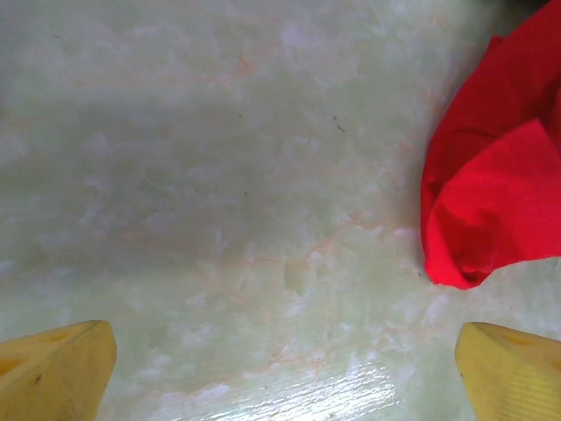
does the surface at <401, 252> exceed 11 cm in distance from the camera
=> yes
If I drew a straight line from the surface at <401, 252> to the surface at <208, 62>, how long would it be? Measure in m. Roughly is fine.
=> about 0.17 m
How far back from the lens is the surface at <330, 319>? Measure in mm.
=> about 206 mm
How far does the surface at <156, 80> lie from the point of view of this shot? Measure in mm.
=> about 194 mm
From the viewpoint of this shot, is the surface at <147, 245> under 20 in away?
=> yes
